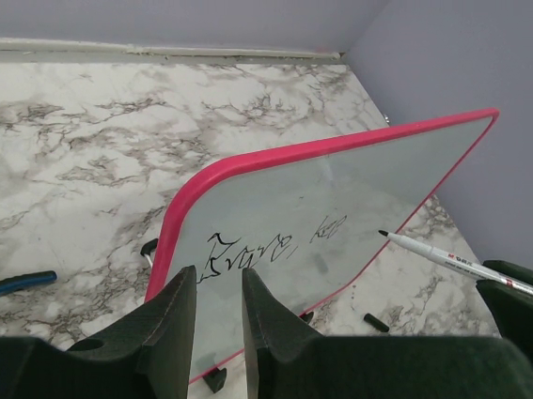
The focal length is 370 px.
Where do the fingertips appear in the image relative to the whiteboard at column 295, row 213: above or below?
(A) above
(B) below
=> B
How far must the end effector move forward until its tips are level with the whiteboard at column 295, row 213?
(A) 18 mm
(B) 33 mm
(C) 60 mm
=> C
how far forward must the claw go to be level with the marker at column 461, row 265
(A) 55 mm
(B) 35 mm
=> A
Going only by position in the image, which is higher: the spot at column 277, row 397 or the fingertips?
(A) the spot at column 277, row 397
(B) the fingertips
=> B
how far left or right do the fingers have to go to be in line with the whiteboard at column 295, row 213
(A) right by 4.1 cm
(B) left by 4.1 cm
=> A
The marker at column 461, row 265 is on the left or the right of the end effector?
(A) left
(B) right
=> B
